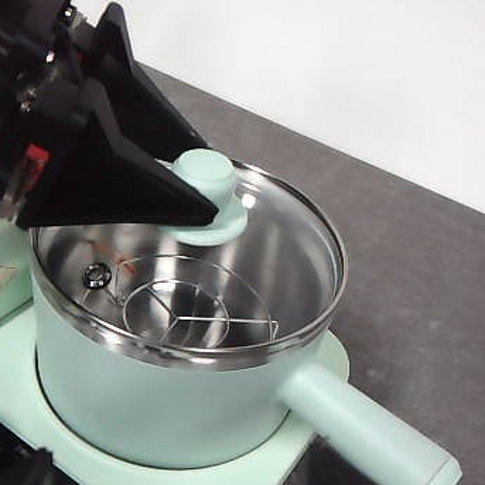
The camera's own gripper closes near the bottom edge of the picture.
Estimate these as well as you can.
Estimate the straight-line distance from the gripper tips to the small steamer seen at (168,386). 15.5 cm
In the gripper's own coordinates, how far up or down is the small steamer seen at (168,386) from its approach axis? 5.8 cm down
